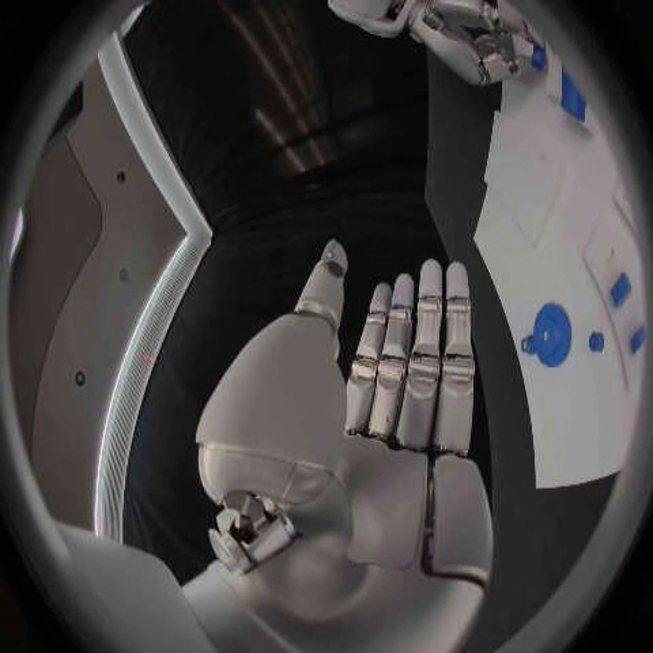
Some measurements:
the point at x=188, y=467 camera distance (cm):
72
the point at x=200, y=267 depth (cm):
126
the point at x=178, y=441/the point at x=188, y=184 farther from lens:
point at x=188, y=184
